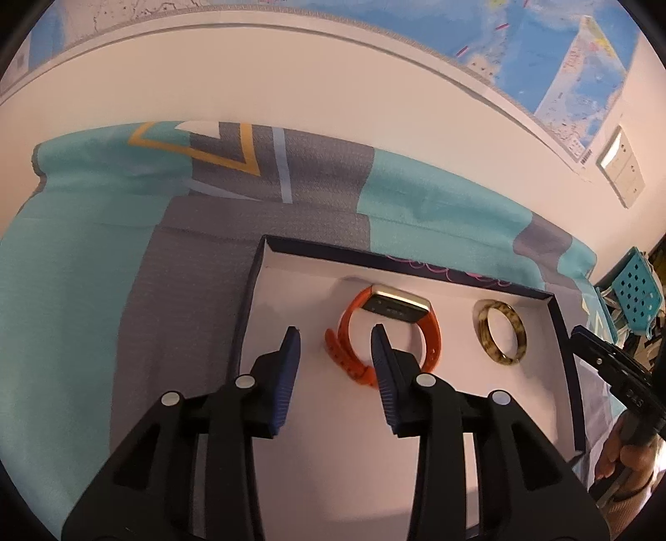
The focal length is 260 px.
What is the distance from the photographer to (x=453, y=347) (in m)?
0.170

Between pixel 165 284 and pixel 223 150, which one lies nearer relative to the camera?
pixel 165 284

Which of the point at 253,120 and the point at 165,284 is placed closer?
the point at 165,284

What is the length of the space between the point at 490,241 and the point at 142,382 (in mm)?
382

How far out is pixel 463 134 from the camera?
0.213 metres

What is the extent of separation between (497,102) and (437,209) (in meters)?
0.141

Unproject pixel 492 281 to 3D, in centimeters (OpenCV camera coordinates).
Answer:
(13.3, 1.2, 18.6)

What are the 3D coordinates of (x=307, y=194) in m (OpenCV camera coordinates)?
(-0.027, -0.072, 0.242)

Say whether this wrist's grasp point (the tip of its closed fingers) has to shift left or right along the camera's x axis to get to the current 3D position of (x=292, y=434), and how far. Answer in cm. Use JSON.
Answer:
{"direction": "left", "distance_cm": 2.2}

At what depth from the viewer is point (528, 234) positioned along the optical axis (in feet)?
0.995

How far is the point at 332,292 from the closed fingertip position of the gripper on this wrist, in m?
0.042

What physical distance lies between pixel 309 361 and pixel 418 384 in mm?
78

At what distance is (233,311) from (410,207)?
204mm

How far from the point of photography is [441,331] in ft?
0.575

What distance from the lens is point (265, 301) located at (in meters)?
0.152

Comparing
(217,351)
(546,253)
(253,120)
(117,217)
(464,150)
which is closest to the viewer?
(217,351)

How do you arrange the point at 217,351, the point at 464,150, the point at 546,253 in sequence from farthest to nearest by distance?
the point at 546,253 > the point at 464,150 > the point at 217,351

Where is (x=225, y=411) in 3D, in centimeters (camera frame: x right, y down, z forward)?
(-3.3, 4.3, 6.3)

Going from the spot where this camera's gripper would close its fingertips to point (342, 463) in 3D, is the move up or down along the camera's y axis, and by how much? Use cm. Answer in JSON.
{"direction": "down", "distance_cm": 7.0}

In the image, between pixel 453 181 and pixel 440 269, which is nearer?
pixel 440 269

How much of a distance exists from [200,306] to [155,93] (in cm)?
20.8

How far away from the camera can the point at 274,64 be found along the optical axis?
6.21 inches

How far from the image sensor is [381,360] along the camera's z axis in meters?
0.098

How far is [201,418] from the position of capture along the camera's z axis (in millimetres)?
64

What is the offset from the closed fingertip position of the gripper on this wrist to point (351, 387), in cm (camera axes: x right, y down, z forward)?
(1.0, 3.4, 0.6)

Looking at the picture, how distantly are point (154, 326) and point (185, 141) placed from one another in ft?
0.535

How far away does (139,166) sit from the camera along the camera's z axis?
186 mm
